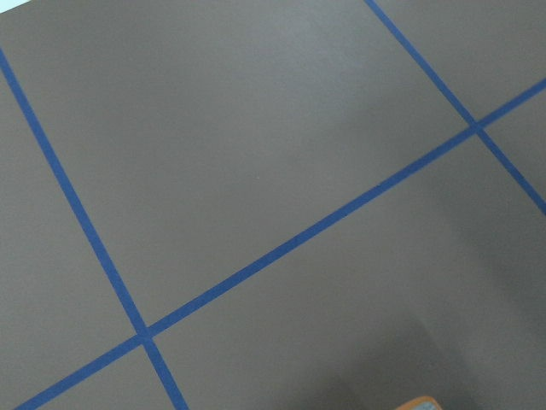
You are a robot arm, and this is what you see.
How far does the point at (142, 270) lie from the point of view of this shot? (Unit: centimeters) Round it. 37 centimeters
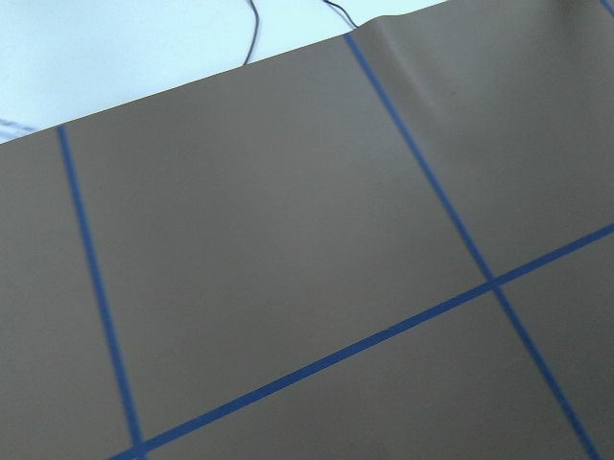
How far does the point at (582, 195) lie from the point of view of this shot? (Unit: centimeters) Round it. 55 centimeters
